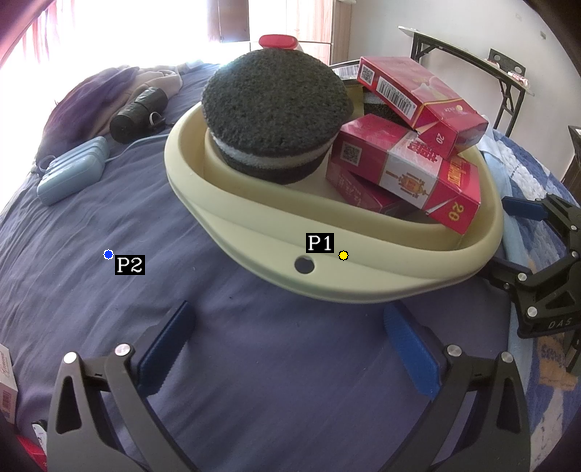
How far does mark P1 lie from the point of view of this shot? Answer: 6.8 centimeters.
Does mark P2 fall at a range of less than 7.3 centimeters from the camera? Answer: No.
